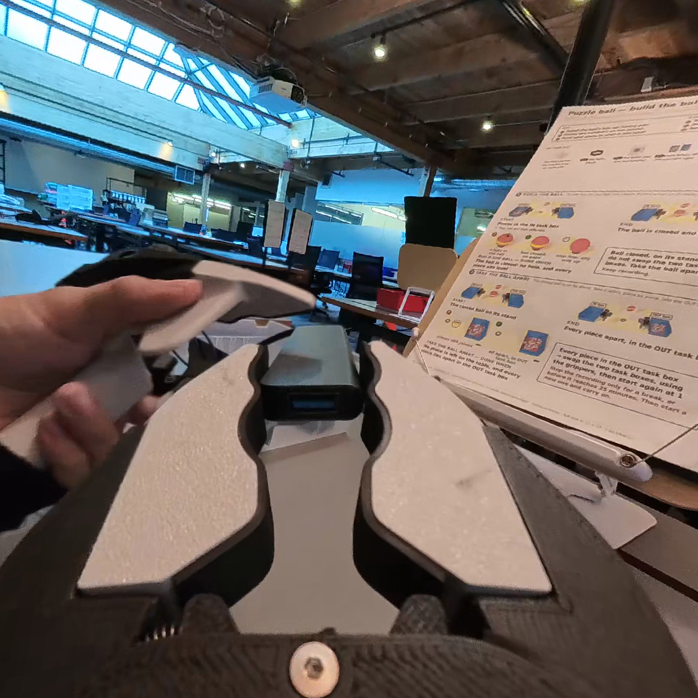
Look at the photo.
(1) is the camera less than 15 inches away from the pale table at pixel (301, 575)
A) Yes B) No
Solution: A) Yes
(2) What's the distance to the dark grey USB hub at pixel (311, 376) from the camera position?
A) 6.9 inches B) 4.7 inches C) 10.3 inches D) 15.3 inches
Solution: B) 4.7 inches
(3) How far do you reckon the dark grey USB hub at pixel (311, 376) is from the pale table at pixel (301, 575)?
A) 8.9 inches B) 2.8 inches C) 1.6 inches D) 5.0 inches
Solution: A) 8.9 inches
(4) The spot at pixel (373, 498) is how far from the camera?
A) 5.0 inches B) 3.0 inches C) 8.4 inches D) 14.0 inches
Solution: B) 3.0 inches
